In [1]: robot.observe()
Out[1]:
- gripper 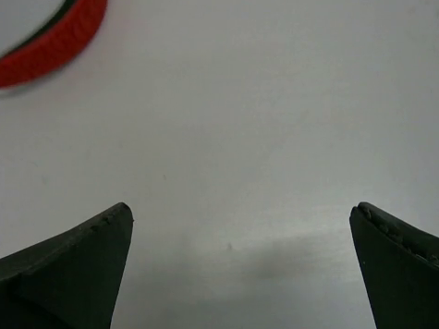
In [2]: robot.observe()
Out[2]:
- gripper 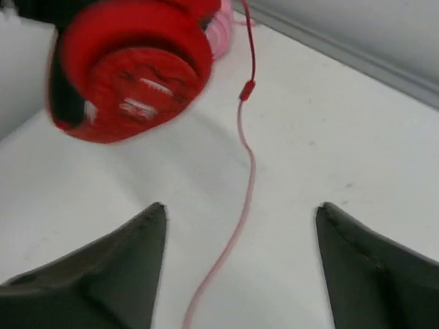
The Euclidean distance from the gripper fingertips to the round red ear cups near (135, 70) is 96mm.
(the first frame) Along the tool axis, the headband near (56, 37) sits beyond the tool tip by 141mm.
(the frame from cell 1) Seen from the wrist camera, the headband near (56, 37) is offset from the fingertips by 125mm to the left.
